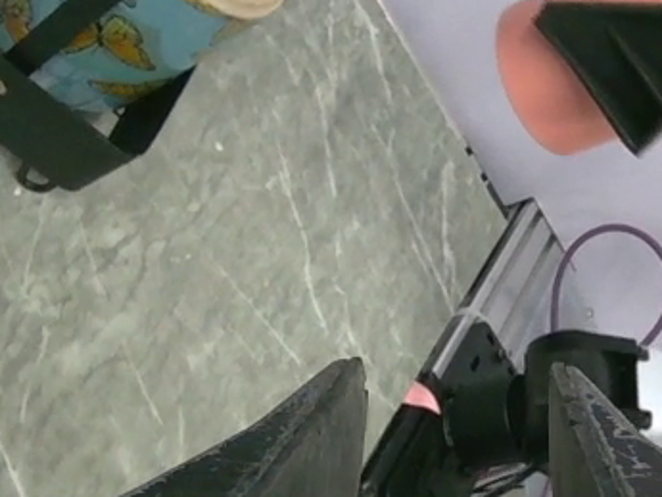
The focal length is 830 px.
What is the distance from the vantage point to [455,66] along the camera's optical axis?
2.531ft

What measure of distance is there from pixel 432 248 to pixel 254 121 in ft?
0.604

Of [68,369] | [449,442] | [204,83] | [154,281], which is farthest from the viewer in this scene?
[449,442]

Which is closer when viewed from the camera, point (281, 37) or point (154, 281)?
point (154, 281)

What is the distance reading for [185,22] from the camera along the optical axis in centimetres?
36.9

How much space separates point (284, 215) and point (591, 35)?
25.9cm

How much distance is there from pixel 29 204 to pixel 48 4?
97mm

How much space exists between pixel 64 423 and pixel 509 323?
1.345ft

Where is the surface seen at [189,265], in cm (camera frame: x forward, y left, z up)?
(48.6, 7.6, -1.0)

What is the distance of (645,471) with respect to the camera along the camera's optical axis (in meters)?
0.088

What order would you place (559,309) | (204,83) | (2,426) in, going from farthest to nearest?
(559,309)
(204,83)
(2,426)

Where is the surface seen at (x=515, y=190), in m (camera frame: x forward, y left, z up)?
(0.809, -0.184, 0.057)

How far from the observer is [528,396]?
53.1 cm

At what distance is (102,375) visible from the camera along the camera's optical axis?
0.429 m

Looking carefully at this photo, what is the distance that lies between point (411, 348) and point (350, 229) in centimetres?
9.8

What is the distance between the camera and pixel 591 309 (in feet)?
2.751

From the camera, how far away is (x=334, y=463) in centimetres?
12.0

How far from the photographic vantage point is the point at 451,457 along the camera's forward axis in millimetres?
583

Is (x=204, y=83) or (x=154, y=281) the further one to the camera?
(x=204, y=83)

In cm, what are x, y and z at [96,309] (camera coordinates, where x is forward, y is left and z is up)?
(43.8, 11.3, -3.1)

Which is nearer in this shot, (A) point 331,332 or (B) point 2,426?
(B) point 2,426

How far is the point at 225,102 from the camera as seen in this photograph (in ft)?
1.790

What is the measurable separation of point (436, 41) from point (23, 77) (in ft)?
1.551
